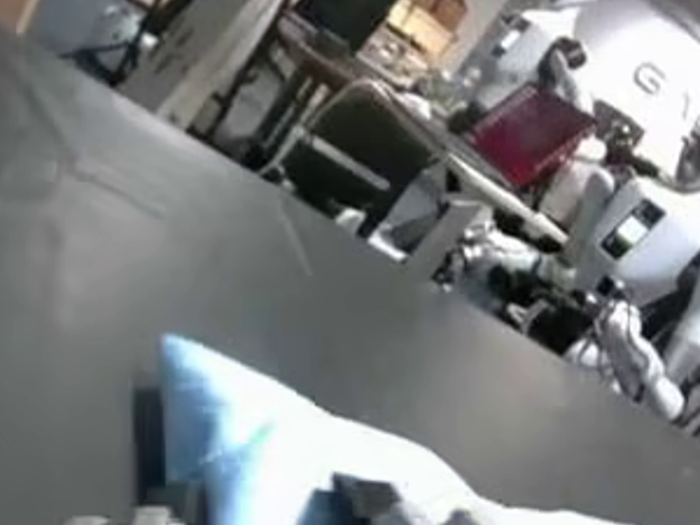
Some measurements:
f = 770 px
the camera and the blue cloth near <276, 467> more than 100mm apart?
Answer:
Yes
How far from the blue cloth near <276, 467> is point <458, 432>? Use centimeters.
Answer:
I get 21.6cm.
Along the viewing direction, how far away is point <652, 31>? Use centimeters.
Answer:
The camera is 666.5cm from point <652, 31>.
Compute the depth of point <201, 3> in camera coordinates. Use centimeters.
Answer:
It's roughly 273.0cm from the lens.
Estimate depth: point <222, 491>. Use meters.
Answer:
About 0.232m from the camera.
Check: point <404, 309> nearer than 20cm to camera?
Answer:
No
